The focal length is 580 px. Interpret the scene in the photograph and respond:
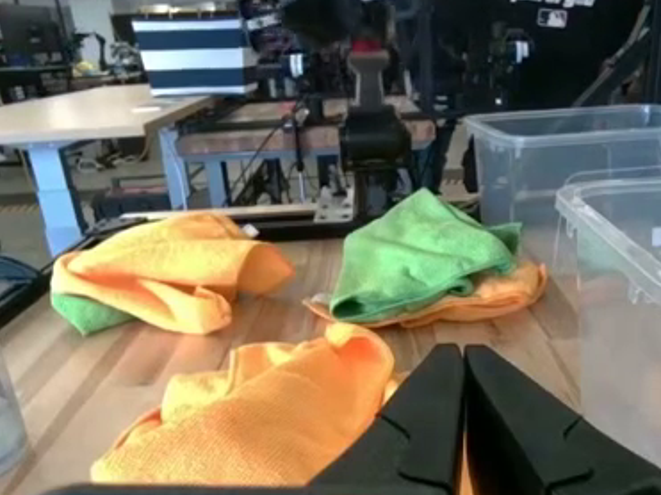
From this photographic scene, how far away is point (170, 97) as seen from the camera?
224.0cm

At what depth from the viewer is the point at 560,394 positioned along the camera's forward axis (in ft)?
1.259

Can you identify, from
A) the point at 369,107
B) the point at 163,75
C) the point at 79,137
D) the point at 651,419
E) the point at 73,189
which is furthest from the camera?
the point at 163,75

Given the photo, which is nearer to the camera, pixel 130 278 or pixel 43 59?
pixel 130 278

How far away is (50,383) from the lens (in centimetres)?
48.1

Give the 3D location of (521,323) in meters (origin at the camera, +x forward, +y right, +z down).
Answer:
(0.488, 0.168, 0.067)

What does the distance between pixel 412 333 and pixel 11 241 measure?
11.919ft

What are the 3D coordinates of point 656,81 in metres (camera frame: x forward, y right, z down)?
(0.672, 0.403, -0.208)

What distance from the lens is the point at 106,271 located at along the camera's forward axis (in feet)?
1.869

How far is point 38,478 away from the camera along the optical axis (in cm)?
37.4

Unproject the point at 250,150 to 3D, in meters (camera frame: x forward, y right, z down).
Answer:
(1.874, -0.242, -0.301)

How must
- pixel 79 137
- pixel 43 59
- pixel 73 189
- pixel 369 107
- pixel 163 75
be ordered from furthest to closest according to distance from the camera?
1. pixel 43 59
2. pixel 163 75
3. pixel 73 189
4. pixel 79 137
5. pixel 369 107

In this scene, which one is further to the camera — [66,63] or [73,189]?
[66,63]

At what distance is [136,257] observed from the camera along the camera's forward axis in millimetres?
588

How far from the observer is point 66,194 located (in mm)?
1726

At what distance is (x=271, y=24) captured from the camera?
581mm

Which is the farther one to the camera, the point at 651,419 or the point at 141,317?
the point at 141,317

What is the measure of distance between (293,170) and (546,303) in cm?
159.1

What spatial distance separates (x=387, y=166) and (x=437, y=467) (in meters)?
0.673

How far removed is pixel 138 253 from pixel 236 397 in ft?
1.009

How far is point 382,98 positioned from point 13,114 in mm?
1655

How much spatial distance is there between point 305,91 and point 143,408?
5.523ft

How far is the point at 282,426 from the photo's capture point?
309mm
